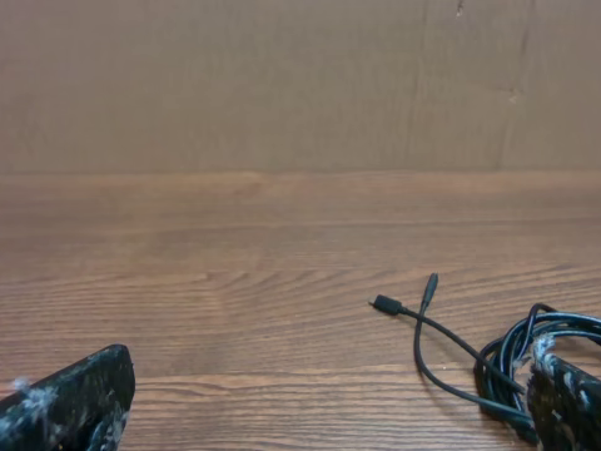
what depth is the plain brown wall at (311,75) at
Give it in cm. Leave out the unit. 55.0
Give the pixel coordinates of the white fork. Not in this picture
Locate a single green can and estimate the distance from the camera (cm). Single green can not visible
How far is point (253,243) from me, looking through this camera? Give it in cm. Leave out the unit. 44.8
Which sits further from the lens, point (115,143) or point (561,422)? point (115,143)
